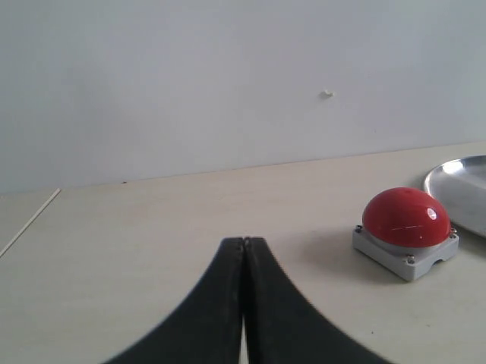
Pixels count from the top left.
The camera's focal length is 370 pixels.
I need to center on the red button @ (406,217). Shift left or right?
Right.

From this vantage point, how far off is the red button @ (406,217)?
400 millimetres.

